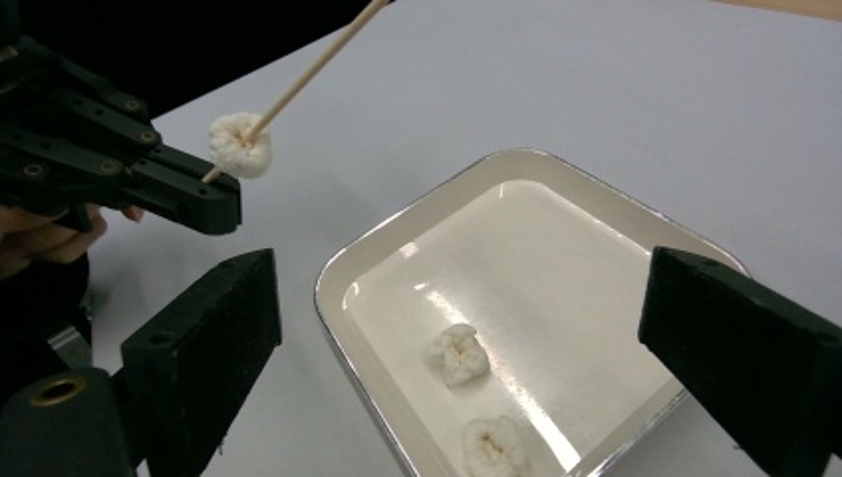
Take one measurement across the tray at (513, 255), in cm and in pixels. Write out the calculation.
Actual span ≈ 15.2 cm
Edges: (377, 421), (680, 226)
Span in the image = √((680 - 377)² + (421 - 226)²) = 360 px
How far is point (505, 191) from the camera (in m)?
0.25
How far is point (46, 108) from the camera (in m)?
0.18
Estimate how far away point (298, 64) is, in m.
0.45
